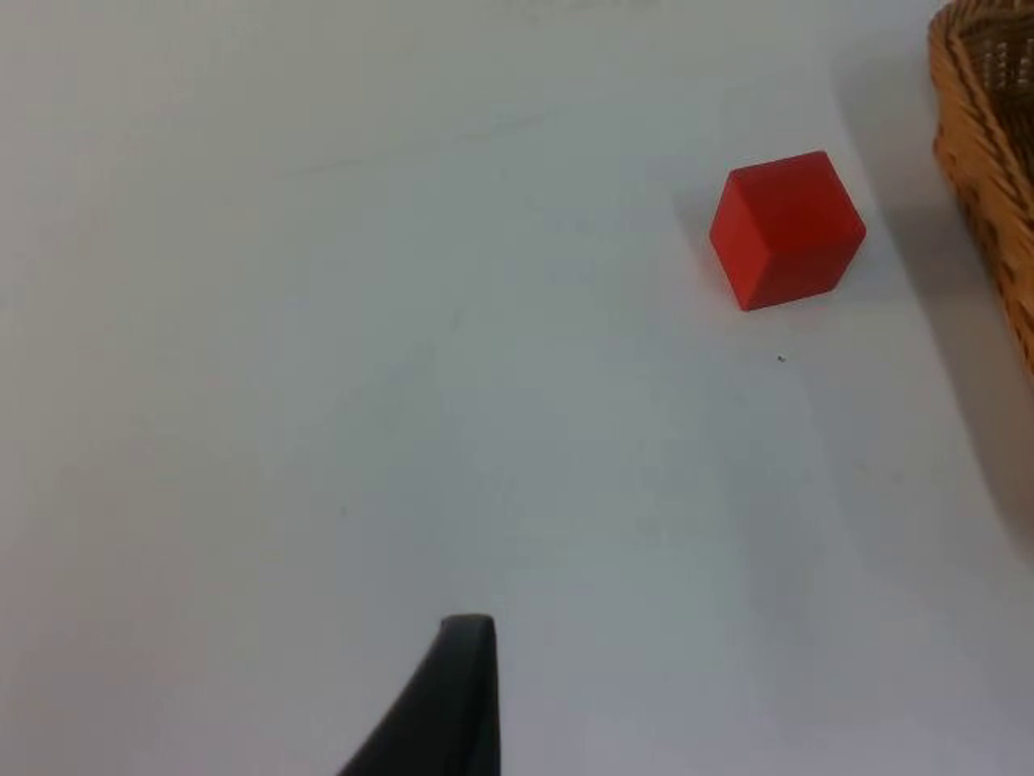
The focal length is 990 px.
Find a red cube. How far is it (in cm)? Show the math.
Location: (787, 230)
Opposite edges: (714, 249), (856, 210)
Span in the image = √((856 − 714)² + (249 − 210)²) = 147 px
Real span ≈ 6.8 cm
Depth = focal length × real span ÷ span in the image = 990 × 6.8 ÷ 147 = 45.8 cm
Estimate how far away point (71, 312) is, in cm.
46.2
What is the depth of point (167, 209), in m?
0.492
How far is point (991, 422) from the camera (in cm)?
45.2
